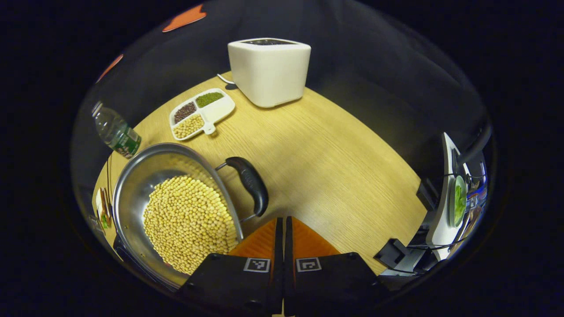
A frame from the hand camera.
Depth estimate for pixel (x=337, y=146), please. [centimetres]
I'd estimate 26.6 centimetres.
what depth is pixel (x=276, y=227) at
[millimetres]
The camera is 113 millimetres from pixel (x=276, y=227).
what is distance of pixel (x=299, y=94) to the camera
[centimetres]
Roughly 28.5 centimetres.
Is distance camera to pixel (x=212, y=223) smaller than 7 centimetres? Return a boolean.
False
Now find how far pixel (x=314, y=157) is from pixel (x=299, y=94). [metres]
My estimate is 0.169 metres.
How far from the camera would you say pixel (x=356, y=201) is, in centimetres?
I'd estimate 20.8 centimetres.
